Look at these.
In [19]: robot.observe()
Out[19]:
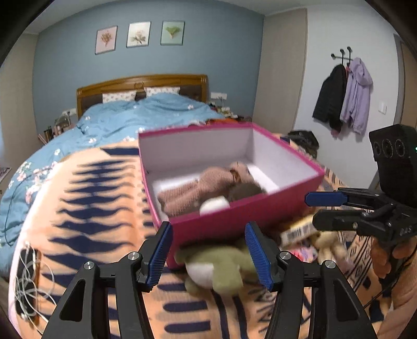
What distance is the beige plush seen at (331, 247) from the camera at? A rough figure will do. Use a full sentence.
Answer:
Along the camera's viewing axis, the beige plush seen at (331, 247) is 184 millimetres out.
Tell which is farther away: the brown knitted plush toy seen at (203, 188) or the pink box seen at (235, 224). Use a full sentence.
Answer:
Seen from the camera, of the brown knitted plush toy seen at (203, 188) and the pink box seen at (235, 224) the further one is the brown knitted plush toy.
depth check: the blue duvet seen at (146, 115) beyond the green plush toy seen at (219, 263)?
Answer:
Yes.
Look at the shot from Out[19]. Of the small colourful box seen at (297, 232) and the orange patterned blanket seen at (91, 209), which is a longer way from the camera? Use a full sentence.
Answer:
Of the pair the small colourful box seen at (297, 232) and the orange patterned blanket seen at (91, 209), the one farther out is the orange patterned blanket.
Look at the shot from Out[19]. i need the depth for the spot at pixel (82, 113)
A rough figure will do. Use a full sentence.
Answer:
The camera is separated from the spot at pixel (82, 113) by 1447 millimetres.
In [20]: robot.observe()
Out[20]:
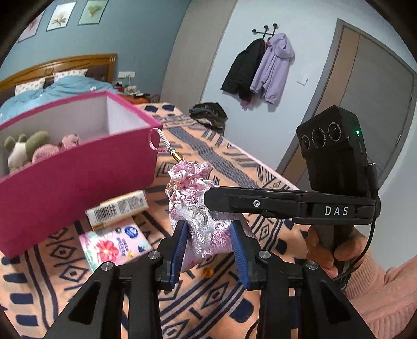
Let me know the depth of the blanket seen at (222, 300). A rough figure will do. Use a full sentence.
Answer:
The range from the camera to the blanket seen at (222, 300) is 149 millimetres.
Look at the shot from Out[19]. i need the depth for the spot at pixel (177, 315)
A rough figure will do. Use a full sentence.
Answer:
The z-distance from the camera to the spot at pixel (177, 315) is 143 millimetres.
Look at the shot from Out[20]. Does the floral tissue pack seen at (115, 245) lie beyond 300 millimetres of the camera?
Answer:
No.
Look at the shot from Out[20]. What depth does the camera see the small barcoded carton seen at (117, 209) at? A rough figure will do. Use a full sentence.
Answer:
The picture puts the small barcoded carton seen at (117, 209) at a depth of 152 millimetres.
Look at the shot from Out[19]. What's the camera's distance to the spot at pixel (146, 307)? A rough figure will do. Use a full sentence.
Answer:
In camera coordinates, the spot at pixel (146, 307) has a depth of 143 millimetres.
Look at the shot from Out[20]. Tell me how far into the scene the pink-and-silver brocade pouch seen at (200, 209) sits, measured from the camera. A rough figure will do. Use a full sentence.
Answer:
From the look of it, the pink-and-silver brocade pouch seen at (200, 209) is 127 millimetres from the camera.
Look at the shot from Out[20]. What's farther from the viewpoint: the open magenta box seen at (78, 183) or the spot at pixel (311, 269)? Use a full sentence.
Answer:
Comparing how far the open magenta box seen at (78, 183) and the spot at pixel (311, 269) are from the camera, the farther is the open magenta box seen at (78, 183).
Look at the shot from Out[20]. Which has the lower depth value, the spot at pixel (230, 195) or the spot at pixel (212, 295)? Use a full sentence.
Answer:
Of the spot at pixel (230, 195) and the spot at pixel (212, 295), the camera is closer to the spot at pixel (230, 195).
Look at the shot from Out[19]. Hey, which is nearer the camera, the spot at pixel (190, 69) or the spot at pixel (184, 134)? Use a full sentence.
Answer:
Of the spot at pixel (190, 69) and the spot at pixel (184, 134), nearest the camera position is the spot at pixel (184, 134).
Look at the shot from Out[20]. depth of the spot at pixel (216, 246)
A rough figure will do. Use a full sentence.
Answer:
Measured from the camera, the spot at pixel (216, 246) is 119 millimetres away.
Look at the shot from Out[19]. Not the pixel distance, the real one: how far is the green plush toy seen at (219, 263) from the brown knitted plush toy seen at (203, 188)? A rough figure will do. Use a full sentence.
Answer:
In the real scene, the green plush toy seen at (219, 263) and the brown knitted plush toy seen at (203, 188) are separated by 151 millimetres, point to point.
